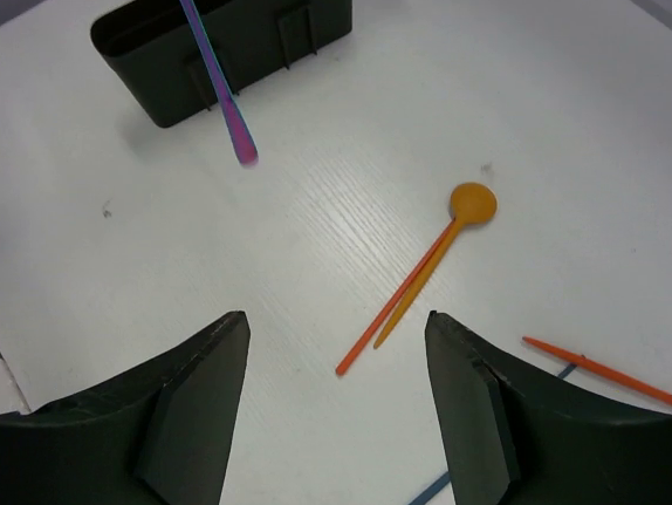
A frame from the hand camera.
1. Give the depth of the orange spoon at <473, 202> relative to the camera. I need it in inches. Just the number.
16.0
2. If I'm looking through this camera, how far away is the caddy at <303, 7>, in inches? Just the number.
16.4
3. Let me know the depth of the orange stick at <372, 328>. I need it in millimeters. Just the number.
376
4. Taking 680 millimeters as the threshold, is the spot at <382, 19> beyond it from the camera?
No.
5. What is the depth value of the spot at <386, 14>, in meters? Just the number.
0.491
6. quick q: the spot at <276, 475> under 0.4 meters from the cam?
Yes.
